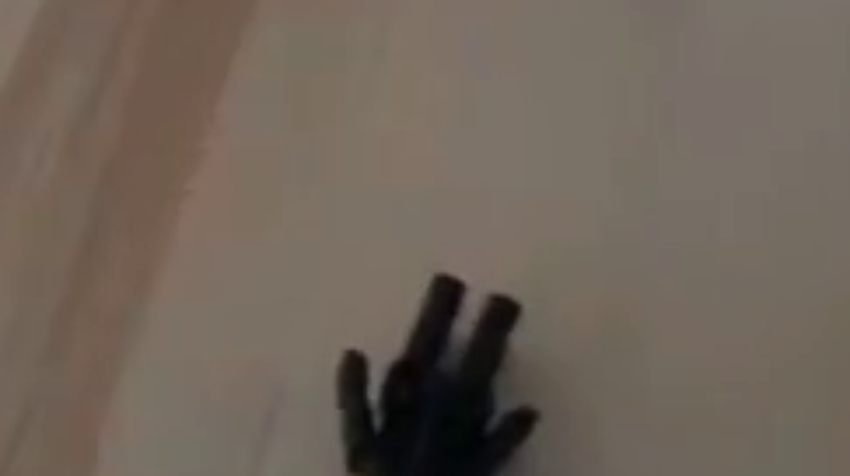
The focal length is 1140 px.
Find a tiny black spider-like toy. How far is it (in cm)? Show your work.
Pixel: (435, 442)
Edges: (343, 442), (517, 446)
Size in pixels = √((517 - 343)² + (446 - 442)²) = 174 px
Actual size ≈ 1.8 cm
Depth = focal length × actual size / size in pixels = 1140 × 1.8 / 174 = 11.8 cm
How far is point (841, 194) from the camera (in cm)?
13.1
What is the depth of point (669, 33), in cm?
14.1
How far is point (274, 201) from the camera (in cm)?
13.4
